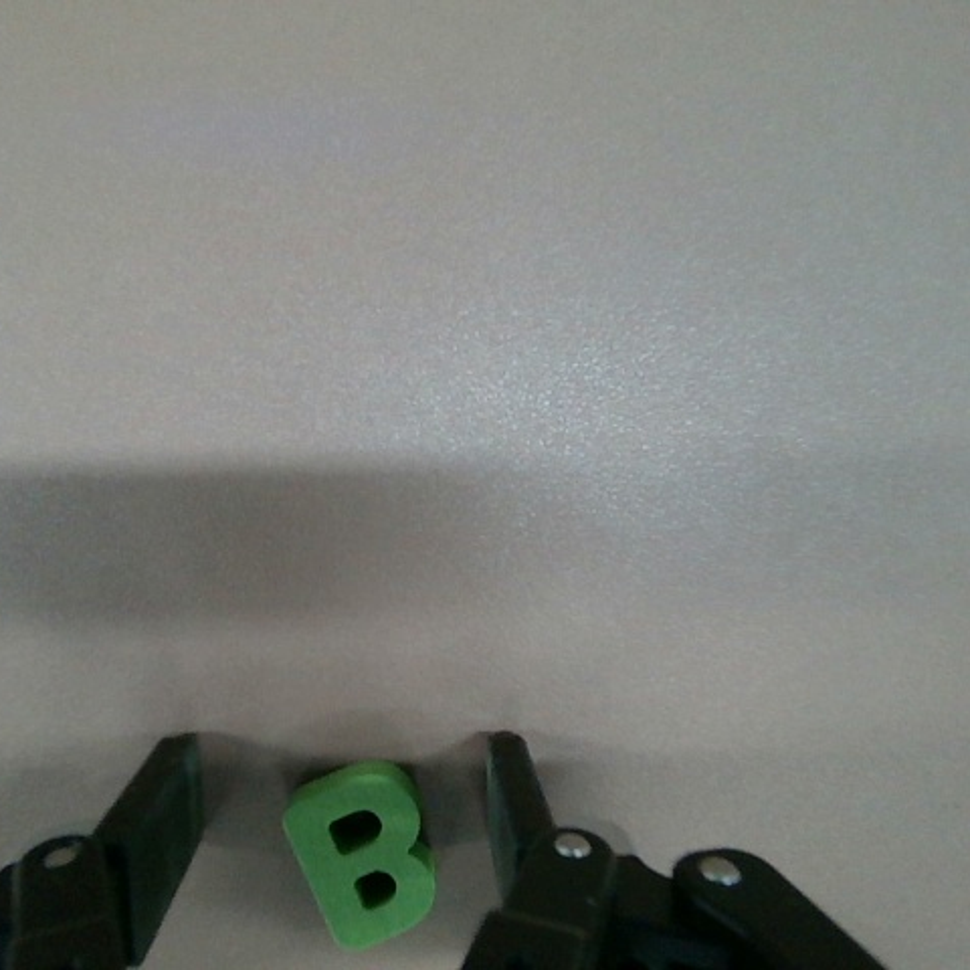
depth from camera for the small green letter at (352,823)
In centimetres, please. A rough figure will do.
15
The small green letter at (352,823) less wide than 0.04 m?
yes
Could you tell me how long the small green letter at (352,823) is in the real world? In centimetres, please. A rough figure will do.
3
